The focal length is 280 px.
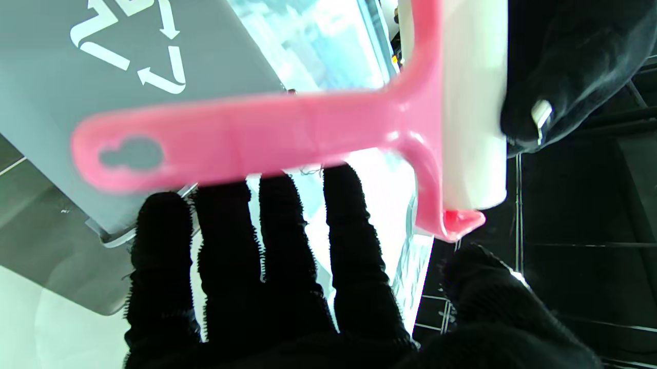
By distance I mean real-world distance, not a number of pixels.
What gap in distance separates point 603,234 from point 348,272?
3.095 meters

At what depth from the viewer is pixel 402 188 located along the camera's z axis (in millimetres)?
1067

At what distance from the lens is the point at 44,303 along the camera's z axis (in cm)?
32.3

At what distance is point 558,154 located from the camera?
2.812 metres

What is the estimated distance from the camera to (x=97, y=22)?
0.191m

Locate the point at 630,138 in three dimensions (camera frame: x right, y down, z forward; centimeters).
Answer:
(278.2, -45.7, 245.1)

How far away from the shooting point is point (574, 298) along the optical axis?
2089mm

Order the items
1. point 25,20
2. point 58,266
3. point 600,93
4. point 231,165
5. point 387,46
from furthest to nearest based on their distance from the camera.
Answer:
point 387,46 → point 58,266 → point 25,20 → point 600,93 → point 231,165

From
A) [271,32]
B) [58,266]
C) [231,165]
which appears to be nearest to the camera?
[231,165]

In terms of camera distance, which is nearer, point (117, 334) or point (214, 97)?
point (214, 97)

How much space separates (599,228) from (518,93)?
3067 millimetres

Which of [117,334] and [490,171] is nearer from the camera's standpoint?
[490,171]

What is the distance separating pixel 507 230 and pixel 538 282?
55.6cm

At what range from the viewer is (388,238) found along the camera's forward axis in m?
0.937

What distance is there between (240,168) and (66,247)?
1.312 ft

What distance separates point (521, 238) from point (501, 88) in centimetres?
308.1

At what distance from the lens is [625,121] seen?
2.533 meters

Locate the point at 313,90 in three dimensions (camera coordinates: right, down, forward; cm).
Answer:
(-1.5, -26.7, 76.2)

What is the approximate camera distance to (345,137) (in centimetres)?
8.6

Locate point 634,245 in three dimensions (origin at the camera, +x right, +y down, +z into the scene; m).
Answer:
(2.335, 0.415, 2.027)

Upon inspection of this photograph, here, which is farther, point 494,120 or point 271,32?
point 271,32

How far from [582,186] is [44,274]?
3.467 m

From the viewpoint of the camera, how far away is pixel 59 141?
0.602 feet
